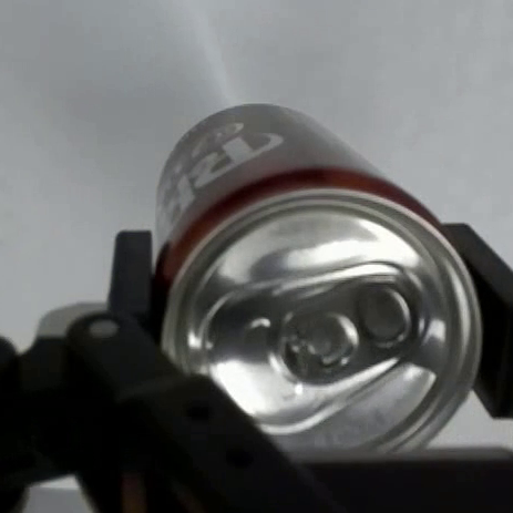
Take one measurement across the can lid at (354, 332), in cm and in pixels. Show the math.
Actual span ≈ 5.2 cm
Edge pixels: (216, 228), (455, 409)
Span in pixels = √((455 - 216)² + (409 - 228)²) = 300 px
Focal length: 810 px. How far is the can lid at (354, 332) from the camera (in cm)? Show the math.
Distance from the camera = focal length · actual span / span in pixels = 810 · 5.2 / 300 = 14.0 cm
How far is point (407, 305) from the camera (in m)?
0.139
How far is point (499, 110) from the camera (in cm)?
29.5
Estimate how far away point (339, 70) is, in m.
0.290
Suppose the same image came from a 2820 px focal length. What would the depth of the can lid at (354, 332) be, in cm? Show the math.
Distance from the camera = focal length · actual span / span in pixels = 2820 · 5.2 / 300 = 48.9 cm
